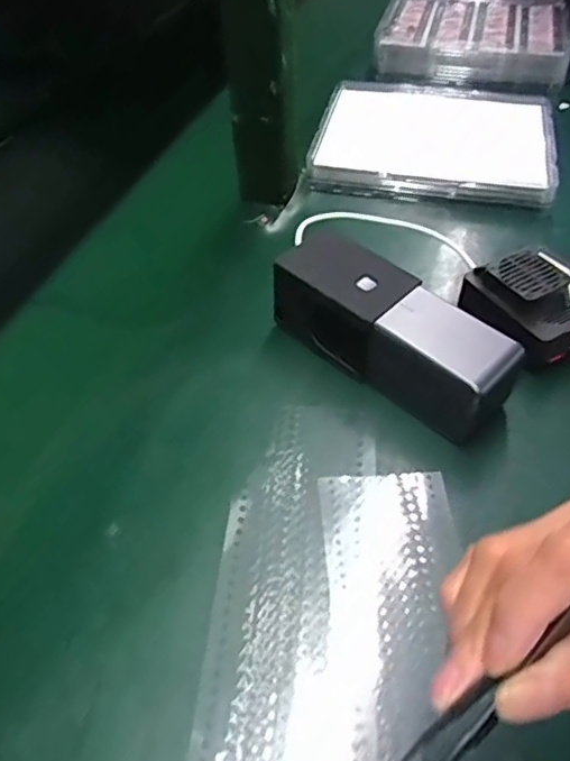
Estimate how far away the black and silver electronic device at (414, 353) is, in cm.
40.8
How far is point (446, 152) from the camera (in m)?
0.585
